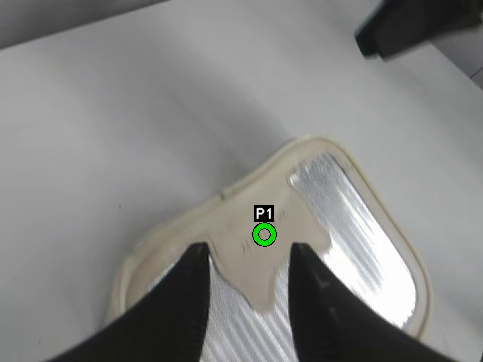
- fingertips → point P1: 94 millimeters
